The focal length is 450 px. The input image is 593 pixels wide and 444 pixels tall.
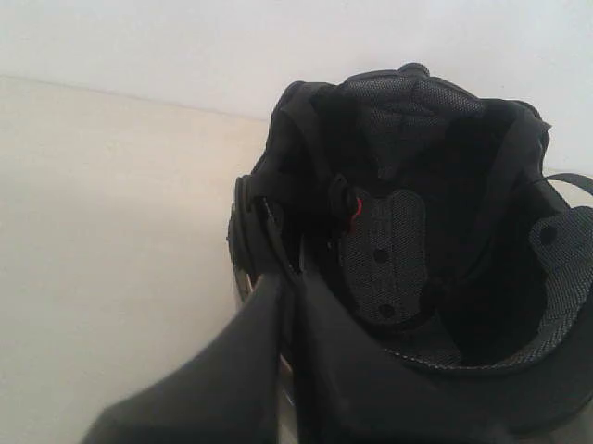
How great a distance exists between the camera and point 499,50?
60.6 centimetres

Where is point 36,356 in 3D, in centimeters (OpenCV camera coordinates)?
(-17.1, 10.3, 30.5)

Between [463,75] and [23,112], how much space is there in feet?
1.912

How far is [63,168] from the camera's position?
0.496 meters

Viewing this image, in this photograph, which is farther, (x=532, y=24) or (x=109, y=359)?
(x=532, y=24)

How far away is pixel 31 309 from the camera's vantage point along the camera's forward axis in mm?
336

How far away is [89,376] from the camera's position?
299mm

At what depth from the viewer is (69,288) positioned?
0.359m

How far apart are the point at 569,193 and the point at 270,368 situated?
699 millimetres

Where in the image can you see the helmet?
(435, 240)

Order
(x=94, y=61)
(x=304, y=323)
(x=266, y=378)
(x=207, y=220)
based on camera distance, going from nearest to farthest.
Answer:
(x=266, y=378) → (x=304, y=323) → (x=207, y=220) → (x=94, y=61)

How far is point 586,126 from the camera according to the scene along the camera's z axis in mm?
658

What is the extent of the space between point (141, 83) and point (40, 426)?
0.510 metres

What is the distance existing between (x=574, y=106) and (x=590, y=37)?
96mm

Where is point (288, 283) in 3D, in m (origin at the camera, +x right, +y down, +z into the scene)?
(-0.002, 0.019, 0.107)

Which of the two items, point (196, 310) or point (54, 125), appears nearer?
point (196, 310)

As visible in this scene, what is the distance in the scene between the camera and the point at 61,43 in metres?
0.643

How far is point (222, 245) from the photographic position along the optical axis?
0.429m
